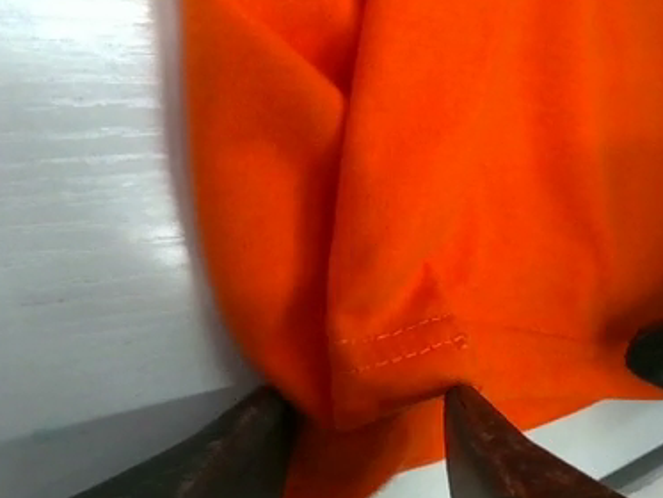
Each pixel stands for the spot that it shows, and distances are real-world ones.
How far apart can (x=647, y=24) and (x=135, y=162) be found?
0.141 meters

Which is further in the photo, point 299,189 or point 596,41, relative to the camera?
point 596,41

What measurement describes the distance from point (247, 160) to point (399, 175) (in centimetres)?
2.9

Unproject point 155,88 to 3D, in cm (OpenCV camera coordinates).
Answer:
(-3.0, -2.7, 12.5)

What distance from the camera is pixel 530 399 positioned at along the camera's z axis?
188 millimetres

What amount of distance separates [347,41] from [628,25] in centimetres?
9.2

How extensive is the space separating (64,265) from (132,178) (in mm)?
19

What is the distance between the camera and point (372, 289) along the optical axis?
0.458 ft

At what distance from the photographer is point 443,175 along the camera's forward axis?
143 mm

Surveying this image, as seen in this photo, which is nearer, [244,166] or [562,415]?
[244,166]

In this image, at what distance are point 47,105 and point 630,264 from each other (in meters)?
0.156

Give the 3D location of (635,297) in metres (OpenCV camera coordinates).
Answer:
(0.091, 0.014, 0.202)

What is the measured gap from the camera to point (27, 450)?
12.2 centimetres

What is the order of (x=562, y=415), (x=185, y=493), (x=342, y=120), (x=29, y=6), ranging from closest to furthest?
(x=185, y=493) < (x=29, y=6) < (x=342, y=120) < (x=562, y=415)

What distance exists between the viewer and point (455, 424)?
0.400 ft

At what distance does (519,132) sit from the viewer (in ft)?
0.545

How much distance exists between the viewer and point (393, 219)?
138 mm

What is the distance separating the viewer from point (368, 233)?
136 mm

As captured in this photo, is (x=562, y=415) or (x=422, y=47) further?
(x=562, y=415)

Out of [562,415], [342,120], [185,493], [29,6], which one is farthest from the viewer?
[562,415]

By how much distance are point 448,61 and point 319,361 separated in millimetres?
65

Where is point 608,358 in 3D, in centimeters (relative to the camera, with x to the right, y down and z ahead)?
(8.2, 3.2, 19.9)

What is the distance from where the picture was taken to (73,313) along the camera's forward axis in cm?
12.3
